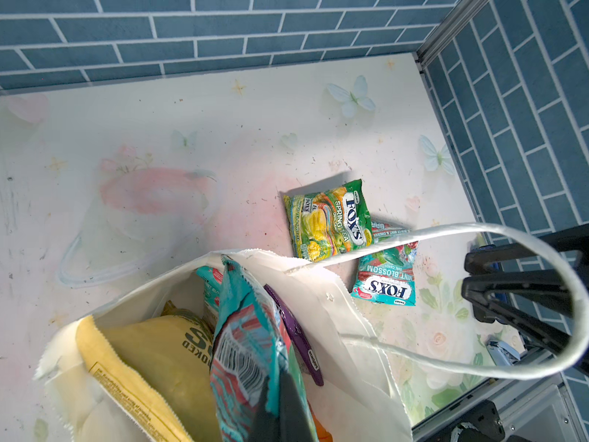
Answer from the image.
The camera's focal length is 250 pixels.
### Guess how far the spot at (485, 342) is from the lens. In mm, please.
545 mm.

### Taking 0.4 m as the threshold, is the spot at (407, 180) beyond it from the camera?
Yes.

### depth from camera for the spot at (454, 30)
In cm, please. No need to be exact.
64 cm.

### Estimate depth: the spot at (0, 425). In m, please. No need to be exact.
0.27 m.

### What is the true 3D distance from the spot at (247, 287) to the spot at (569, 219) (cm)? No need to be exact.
70 cm.

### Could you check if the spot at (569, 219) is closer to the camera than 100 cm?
Yes.

